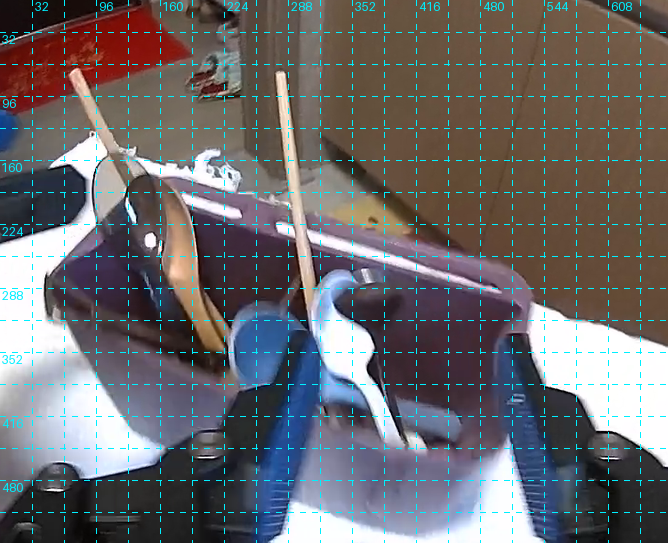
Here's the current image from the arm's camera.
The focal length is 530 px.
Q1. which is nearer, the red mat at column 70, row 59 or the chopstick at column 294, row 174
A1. chopstick

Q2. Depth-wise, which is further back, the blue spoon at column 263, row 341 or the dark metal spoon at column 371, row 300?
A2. dark metal spoon

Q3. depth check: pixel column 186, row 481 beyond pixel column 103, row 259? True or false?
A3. false

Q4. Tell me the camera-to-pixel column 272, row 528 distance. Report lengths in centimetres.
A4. 7.8

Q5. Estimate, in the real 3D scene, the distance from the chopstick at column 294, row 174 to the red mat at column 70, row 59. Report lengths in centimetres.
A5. 193.9

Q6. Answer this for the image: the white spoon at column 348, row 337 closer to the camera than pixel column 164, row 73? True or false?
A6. true

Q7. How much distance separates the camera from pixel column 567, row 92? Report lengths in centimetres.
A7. 62.0

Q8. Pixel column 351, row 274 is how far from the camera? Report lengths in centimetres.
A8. 22.0

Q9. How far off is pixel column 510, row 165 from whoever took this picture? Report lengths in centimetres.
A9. 77.1

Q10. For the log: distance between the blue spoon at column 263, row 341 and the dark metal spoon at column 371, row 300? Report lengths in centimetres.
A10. 5.9

